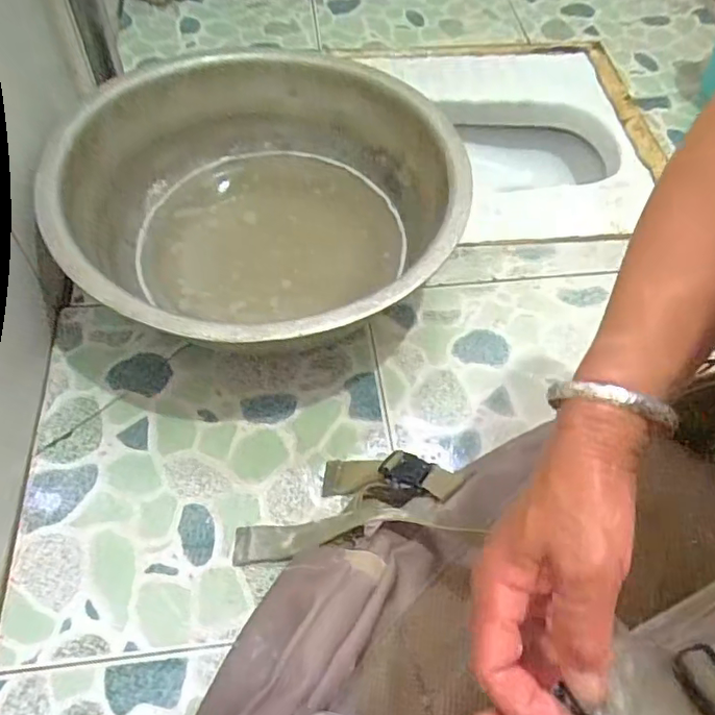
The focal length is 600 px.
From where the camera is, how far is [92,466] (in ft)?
1.50

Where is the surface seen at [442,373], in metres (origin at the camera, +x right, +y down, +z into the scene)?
(0.075, 0.014, 0.527)

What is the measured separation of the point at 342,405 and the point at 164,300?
188mm

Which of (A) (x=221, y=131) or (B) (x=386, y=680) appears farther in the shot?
(A) (x=221, y=131)

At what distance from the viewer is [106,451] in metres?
0.47

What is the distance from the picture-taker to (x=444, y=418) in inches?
19.70

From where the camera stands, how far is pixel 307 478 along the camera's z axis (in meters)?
0.46

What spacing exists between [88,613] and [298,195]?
16.72 inches

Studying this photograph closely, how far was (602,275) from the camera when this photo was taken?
59.9 cm

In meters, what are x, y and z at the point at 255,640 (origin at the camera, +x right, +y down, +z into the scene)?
(-0.061, 0.170, 0.359)

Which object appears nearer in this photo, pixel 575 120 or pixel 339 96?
pixel 339 96

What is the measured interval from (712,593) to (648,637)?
3.9 centimetres

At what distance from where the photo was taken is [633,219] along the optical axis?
2.140 feet

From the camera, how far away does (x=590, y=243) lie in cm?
62.5

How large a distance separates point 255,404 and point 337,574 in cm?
18.0

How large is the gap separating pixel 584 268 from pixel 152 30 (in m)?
0.69

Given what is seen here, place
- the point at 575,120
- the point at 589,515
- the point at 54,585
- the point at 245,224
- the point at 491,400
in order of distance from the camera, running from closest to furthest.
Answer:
1. the point at 589,515
2. the point at 54,585
3. the point at 491,400
4. the point at 245,224
5. the point at 575,120

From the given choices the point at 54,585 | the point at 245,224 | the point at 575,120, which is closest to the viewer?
the point at 54,585

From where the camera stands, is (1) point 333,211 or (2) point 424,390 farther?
(1) point 333,211

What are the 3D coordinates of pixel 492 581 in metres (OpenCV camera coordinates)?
(0.058, 0.097, 0.260)

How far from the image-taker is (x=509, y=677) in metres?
0.25

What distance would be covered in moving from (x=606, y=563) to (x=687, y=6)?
1.00 meters

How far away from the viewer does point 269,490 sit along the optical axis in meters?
0.46
